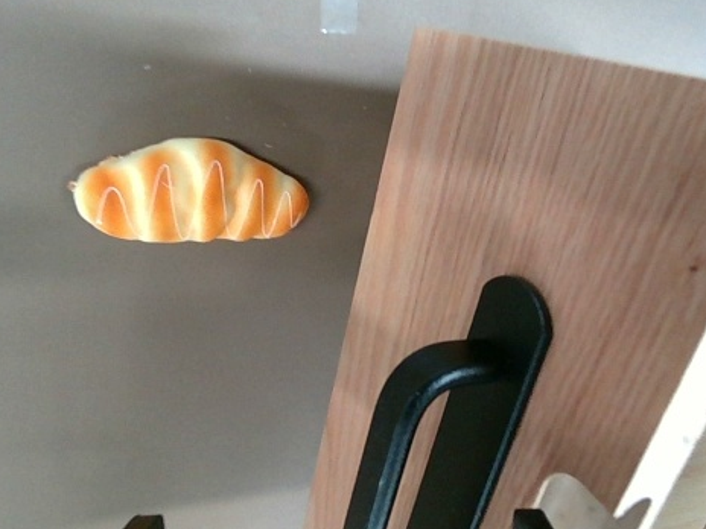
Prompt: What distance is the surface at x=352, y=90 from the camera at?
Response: 39.7 cm

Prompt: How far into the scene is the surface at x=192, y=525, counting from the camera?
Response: 49.0 cm

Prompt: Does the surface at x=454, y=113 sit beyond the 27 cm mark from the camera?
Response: Nope

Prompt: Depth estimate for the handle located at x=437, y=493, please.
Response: 18.5 cm

